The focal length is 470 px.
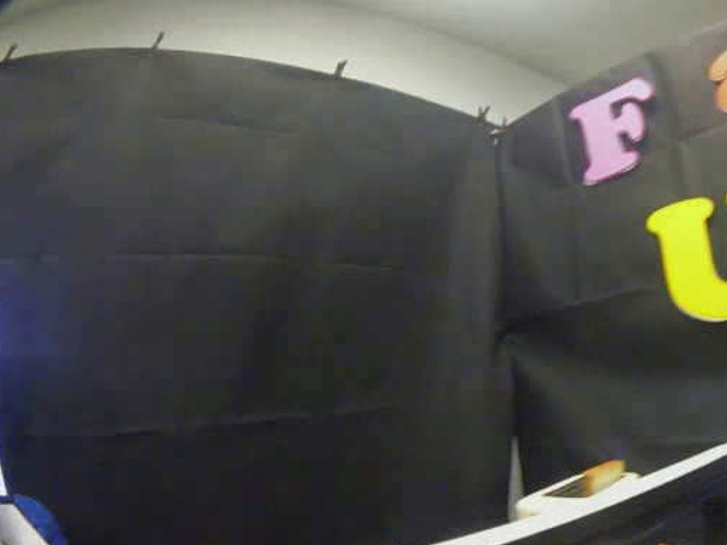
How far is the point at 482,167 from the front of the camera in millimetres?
1370

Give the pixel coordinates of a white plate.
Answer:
[554,498]

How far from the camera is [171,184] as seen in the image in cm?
102.3

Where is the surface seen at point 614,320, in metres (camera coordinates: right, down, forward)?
(0.552, 0.110, 0.931)

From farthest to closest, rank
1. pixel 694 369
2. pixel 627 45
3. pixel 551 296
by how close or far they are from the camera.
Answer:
pixel 627 45 → pixel 551 296 → pixel 694 369

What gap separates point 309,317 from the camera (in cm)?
103.0

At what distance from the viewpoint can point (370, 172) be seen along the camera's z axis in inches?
48.24

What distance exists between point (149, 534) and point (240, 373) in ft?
1.42

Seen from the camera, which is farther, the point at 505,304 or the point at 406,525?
the point at 505,304

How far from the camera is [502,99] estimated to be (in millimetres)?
2055

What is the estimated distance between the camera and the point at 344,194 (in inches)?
46.27

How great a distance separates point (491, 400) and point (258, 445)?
1.916ft

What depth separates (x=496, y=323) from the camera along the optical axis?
1.18 meters

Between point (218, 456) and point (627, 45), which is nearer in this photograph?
point (218, 456)

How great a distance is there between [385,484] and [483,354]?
44.4cm

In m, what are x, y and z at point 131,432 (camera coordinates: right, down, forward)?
(-0.498, 0.312, 0.821)

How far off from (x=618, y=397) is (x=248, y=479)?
82.8 cm

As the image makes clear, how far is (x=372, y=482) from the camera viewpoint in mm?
932
